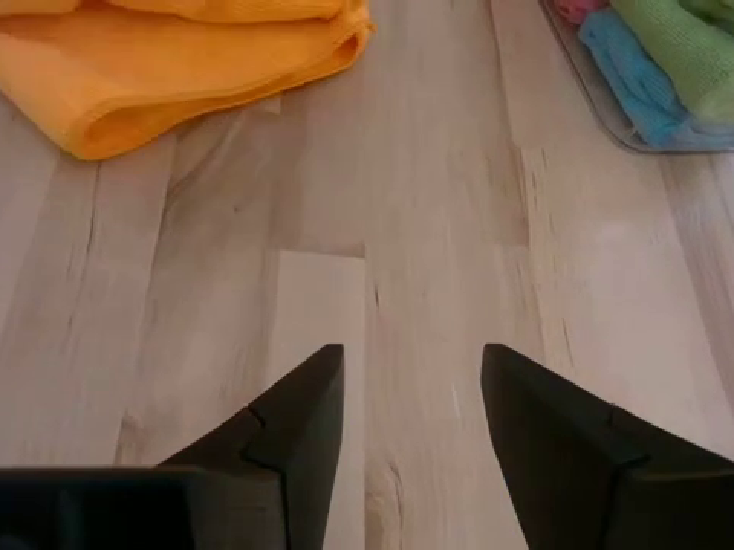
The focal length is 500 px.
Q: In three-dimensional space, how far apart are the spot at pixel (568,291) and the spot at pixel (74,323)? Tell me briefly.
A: My estimate is 23.0 cm.
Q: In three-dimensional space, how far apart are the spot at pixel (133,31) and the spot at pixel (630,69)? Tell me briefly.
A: My estimate is 29.0 cm.
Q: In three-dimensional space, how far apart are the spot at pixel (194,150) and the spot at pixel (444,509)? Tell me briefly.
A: My estimate is 19.1 cm.
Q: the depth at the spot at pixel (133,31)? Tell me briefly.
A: 23.5 cm, roughly.
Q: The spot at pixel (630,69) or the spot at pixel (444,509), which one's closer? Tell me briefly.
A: The nearer one is the spot at pixel (444,509).
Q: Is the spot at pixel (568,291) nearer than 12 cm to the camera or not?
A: no
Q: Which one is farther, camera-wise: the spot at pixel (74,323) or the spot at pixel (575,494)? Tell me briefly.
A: The spot at pixel (74,323) is farther.
